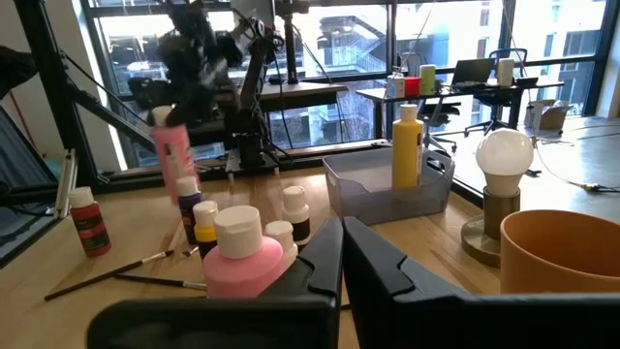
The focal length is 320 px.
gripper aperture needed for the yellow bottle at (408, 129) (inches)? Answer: around 1.7 inches
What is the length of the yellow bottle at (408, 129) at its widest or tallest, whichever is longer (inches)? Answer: around 5.1 inches
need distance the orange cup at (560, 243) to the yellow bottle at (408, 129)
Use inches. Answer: around 10.6 inches
